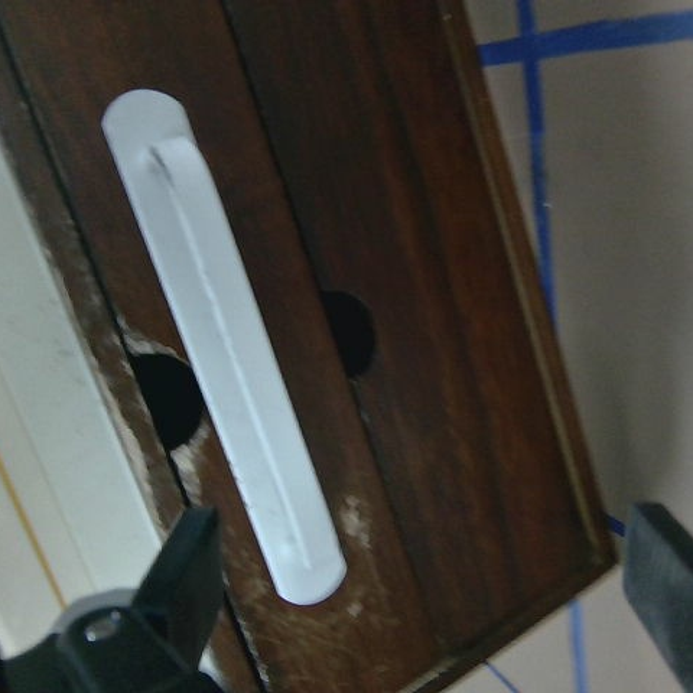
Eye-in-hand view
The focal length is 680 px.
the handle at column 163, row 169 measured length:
208 millimeters
